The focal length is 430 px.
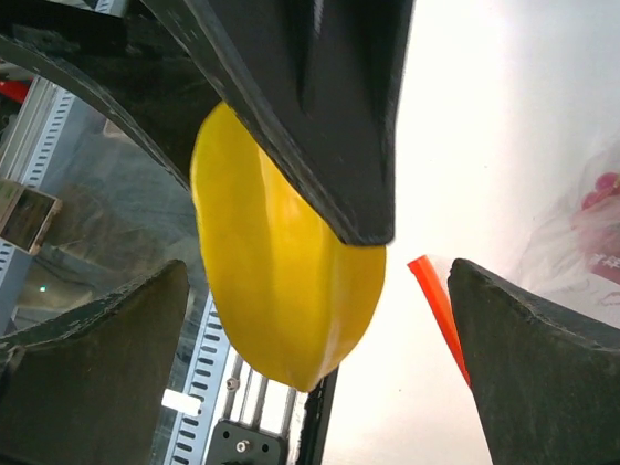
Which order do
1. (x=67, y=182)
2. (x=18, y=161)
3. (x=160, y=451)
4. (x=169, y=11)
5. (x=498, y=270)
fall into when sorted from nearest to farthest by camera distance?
(x=169, y=11)
(x=498, y=270)
(x=160, y=451)
(x=67, y=182)
(x=18, y=161)

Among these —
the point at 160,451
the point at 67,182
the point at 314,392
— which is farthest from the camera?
the point at 67,182

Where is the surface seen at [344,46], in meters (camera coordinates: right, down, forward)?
(0.008, -0.042, 0.095)

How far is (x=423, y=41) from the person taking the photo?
1.425 feet

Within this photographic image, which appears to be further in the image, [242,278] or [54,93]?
[54,93]

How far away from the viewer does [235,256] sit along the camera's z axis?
11.3 centimetres

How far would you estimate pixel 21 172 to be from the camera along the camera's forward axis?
2.094 feet

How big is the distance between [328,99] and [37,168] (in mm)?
669

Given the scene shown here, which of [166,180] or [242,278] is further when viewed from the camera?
[166,180]

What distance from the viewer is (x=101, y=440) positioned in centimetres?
9.2

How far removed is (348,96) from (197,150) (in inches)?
1.79

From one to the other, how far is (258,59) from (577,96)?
0.372 m

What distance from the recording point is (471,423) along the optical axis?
31.8 centimetres

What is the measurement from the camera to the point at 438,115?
1.323 ft

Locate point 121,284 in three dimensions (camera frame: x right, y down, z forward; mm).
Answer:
(-214, 59, 496)

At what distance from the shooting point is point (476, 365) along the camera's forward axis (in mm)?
122

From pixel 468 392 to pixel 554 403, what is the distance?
0.267m

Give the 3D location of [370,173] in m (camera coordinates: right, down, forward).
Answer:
(0.014, -0.014, 0.100)

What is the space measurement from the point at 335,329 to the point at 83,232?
52.4 cm

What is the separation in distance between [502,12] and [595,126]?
151mm

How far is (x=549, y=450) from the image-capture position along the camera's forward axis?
0.277 ft

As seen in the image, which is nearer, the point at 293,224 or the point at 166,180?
the point at 293,224

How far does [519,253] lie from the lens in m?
0.339
